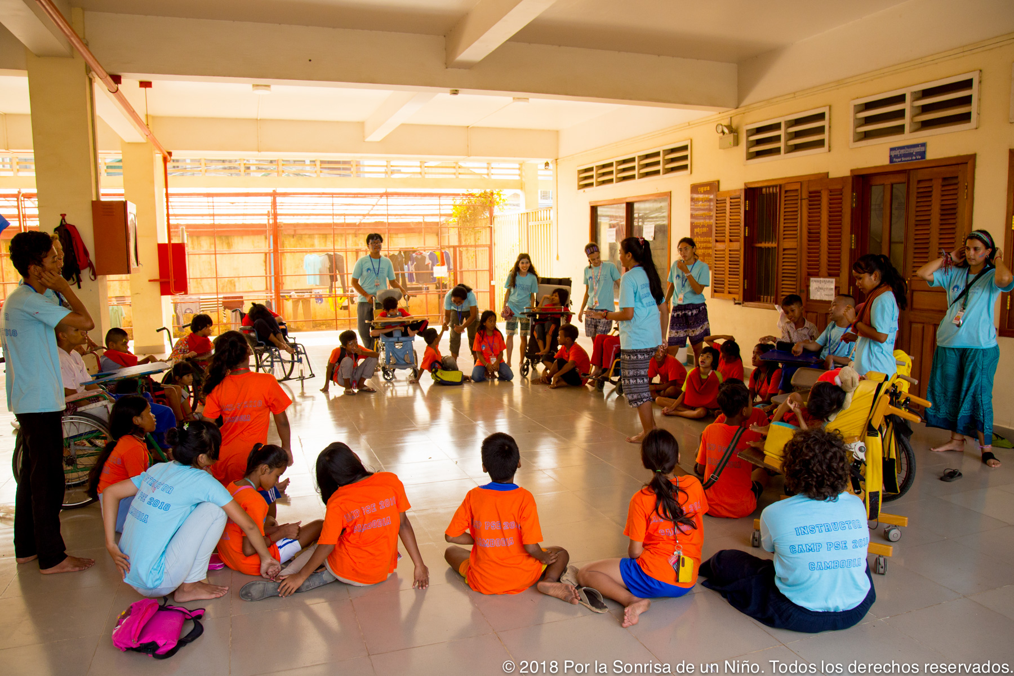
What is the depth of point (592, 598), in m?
2.979
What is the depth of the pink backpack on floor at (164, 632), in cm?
268.8
